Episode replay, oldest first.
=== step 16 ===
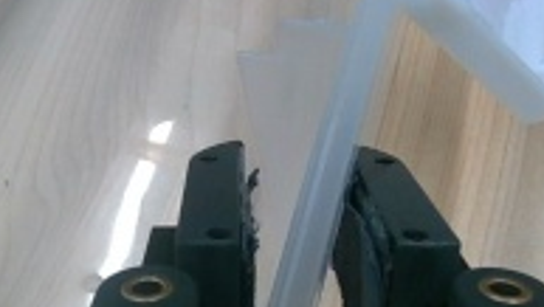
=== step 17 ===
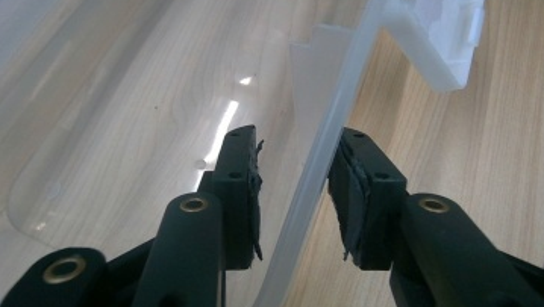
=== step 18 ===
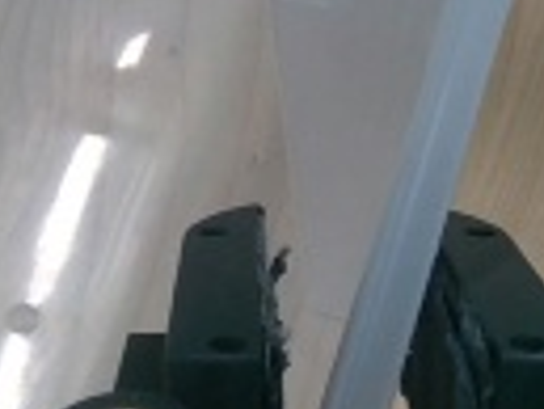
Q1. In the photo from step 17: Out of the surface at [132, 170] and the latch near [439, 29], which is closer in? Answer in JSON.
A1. {"estimate": "latch near [439, 29]"}

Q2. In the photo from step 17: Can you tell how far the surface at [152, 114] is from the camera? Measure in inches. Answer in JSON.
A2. {"estimate_in": 8.1}

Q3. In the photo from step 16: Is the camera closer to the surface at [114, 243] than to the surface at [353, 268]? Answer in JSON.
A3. {"estimate": false}

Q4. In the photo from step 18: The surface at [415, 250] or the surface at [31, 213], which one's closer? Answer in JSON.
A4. {"estimate": "surface at [415, 250]"}

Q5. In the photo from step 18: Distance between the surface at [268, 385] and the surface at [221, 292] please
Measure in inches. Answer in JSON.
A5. {"estimate_in": 0.4}

